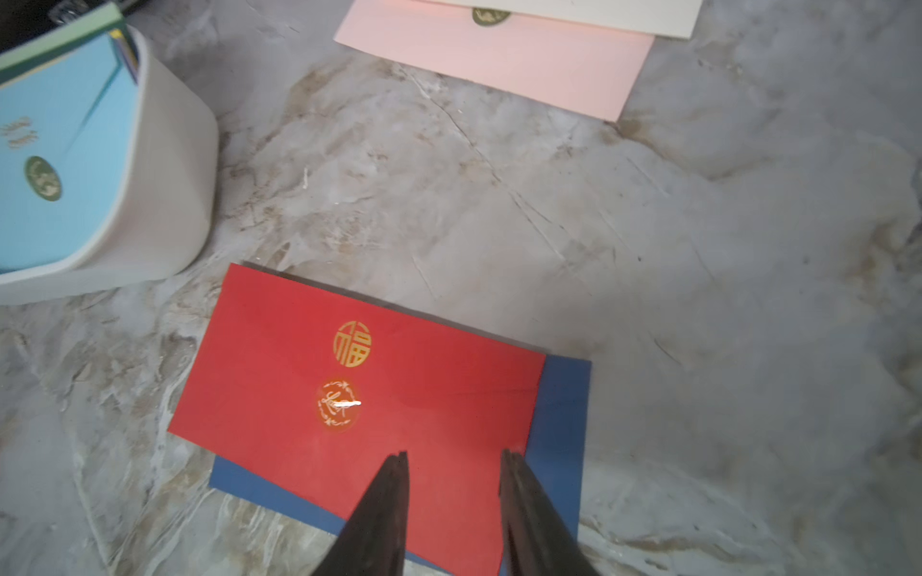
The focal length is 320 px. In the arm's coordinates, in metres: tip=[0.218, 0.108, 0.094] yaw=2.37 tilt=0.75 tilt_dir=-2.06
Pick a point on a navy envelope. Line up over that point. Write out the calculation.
Navy envelope: pixel (564, 414)
Spot straight below the gripper: (494, 428)
Error right in the picture ≈ 0.035 m
Error up in the picture ≈ 0.007 m
Picture right, in the arm's axes = (cos(yaw), sin(yaw)) = (cos(2.37), sin(2.37)) = (-0.717, 0.697)
Picture up, in the arm's axes = (-sin(yaw), cos(yaw)) = (-0.697, -0.717)
Move = error right * picture right + error up * picture up = 0.035 * (-0.717, 0.697) + 0.007 * (-0.697, -0.717) = (-0.030, 0.019) m
Goal = tip + move = (0.218, 0.108) + (-0.030, 0.019) = (0.188, 0.127) m
Length of the move = sqrt((-0.030)^2 + 0.019^2) = 0.036 m
Lined up to begin with (within 0.02 m)? 0.036 >= 0.02, so no
